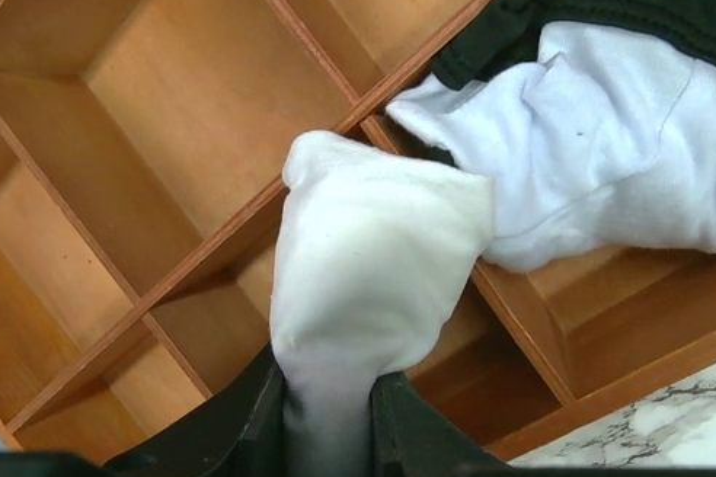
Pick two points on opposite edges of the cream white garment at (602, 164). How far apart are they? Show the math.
Real size ≈ 4.7 cm
Edge pixels: (594, 25), (608, 243)
Apparent size = √((608 - 594)² + (243 - 25)²) = 218 px
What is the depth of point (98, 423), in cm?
22.5
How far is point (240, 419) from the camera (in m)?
0.093
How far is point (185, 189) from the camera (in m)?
0.198
